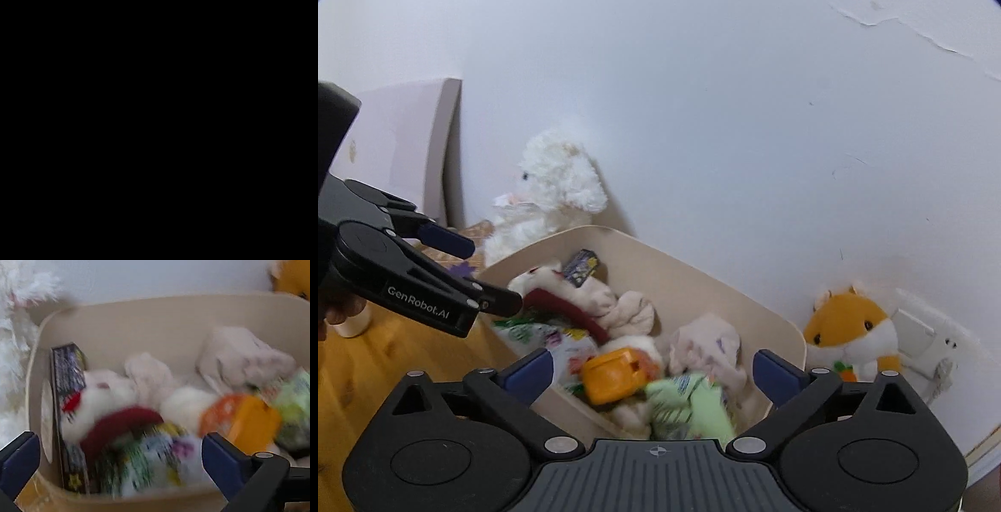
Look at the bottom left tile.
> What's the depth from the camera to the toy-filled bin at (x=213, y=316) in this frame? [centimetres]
35.5 cm
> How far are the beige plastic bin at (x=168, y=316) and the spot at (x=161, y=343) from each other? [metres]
0.031 m
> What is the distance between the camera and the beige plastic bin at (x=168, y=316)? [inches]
13.6 in
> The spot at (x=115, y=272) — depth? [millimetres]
353 mm
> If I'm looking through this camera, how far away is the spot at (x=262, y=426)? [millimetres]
243 mm
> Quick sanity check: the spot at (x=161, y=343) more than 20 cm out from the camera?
Yep
